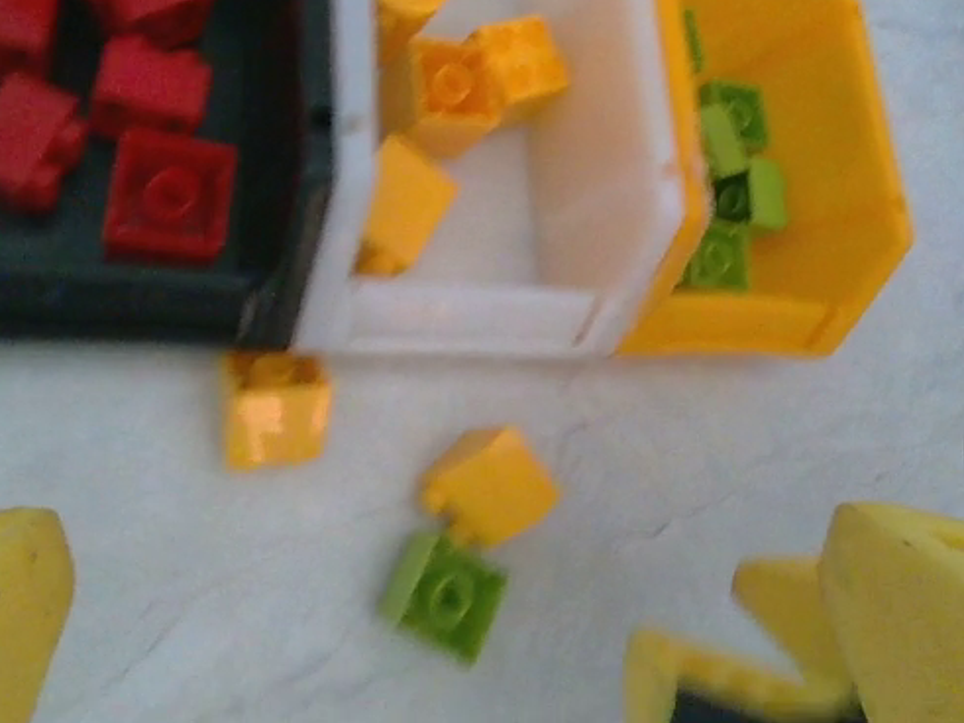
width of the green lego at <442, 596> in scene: 3.6 centimetres.
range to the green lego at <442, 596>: 25.4 centimetres.
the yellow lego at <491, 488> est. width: 3.6 centimetres.
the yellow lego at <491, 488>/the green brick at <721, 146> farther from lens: The green brick.
